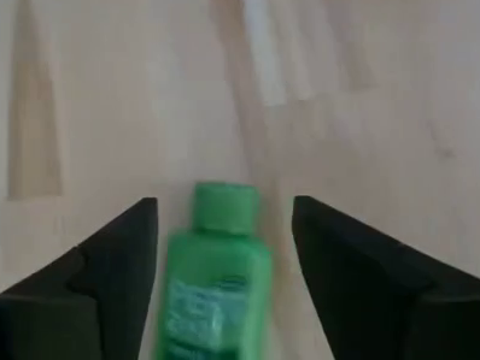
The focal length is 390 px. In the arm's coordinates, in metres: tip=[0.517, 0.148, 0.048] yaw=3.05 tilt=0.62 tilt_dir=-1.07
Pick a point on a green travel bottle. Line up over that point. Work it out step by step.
Green travel bottle: at (215, 276)
Spot straight below the gripper: (258, 209)
Gap right in the picture ≈ -0.011 m
Gap up in the picture ≈ -0.021 m
Picture right, in the arm's axes = (cos(yaw), sin(yaw)) = (cos(3.05), sin(3.05)) = (-0.996, 0.091)
Picture up, in the arm's axes = (-sin(yaw), cos(yaw)) = (-0.091, -0.996)
Move = gap right × picture right + gap up × picture up = -0.011 × (-0.996, 0.091) + (-0.021) × (-0.091, -0.996) = (0.013, 0.020) m
Target = tip + move = (0.517, 0.148) + (0.013, 0.020) = (0.530, 0.168) m
Distance to move = √(0.013² + 0.020²) = 0.024 m
Lined up to begin with (within 0.02 m)? 0.024 ≥ 0.02, so no
